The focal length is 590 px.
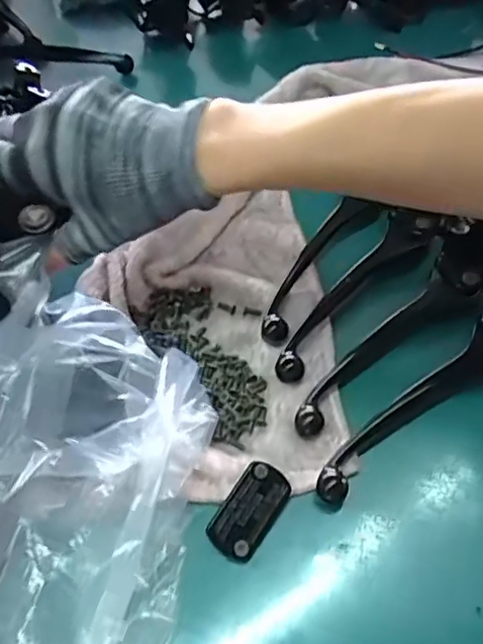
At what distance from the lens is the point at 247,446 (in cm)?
36.2

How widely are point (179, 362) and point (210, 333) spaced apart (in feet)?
0.22

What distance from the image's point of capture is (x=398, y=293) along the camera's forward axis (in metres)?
0.42

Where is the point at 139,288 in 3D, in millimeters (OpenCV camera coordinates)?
(-71, -24, 416)

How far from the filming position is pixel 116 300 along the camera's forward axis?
1.320ft

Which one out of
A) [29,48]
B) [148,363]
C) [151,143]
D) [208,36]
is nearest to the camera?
[151,143]

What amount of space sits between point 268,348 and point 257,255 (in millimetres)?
81

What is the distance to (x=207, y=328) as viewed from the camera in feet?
1.34

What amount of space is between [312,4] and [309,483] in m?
0.49

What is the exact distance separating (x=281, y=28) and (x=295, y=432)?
47.2cm

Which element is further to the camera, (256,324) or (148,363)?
(256,324)

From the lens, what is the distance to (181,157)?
28.6 centimetres

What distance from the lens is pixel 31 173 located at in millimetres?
288

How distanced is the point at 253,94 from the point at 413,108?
0.44m

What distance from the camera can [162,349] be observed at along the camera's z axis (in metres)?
0.39

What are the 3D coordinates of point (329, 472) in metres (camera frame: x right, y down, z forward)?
(0.050, 0.084, 0.338)

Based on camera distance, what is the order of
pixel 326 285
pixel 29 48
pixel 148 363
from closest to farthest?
pixel 148 363 → pixel 326 285 → pixel 29 48

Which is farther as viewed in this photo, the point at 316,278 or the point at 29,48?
the point at 29,48

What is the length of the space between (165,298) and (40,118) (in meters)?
0.16

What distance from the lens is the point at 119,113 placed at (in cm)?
29.6

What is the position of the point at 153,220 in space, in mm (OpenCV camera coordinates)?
(-46, -53, 309)

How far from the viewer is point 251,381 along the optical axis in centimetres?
38.3

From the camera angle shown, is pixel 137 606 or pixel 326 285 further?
pixel 326 285
